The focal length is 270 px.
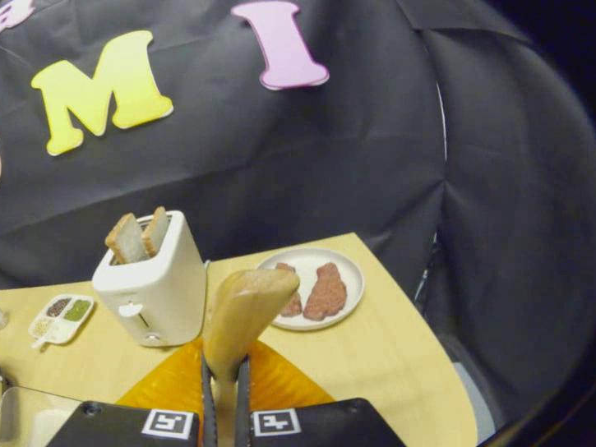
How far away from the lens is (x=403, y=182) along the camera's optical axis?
0.721 meters

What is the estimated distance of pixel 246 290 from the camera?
3.48 inches

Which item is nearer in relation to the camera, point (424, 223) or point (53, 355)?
point (53, 355)

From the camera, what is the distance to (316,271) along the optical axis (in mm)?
475

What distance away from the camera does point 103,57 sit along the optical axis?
382 millimetres

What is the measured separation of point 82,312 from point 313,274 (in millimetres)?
468

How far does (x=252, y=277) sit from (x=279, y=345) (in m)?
0.299

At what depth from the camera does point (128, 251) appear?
324 mm

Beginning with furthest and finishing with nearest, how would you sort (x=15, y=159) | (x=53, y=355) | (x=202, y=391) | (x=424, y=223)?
(x=424, y=223) > (x=15, y=159) > (x=53, y=355) > (x=202, y=391)

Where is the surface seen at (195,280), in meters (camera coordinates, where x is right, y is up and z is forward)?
(-0.160, -0.104, 0.385)

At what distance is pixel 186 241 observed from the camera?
39.2cm

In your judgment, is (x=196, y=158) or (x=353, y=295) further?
(x=196, y=158)

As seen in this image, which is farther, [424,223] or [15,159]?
[424,223]

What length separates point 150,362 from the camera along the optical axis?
11.62 inches

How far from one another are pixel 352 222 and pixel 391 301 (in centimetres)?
35.8

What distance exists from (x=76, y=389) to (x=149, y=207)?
0.481 meters

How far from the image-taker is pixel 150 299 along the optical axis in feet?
0.904

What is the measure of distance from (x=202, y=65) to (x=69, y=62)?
0.363 meters

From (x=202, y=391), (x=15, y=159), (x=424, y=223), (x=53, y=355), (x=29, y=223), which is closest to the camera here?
(x=202, y=391)

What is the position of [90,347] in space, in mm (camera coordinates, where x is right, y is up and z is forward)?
(-340, -251, 300)

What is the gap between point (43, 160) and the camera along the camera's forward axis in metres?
0.409

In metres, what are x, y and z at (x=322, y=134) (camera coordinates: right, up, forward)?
(0.072, 0.241, 0.606)

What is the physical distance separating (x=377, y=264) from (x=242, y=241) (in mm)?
344
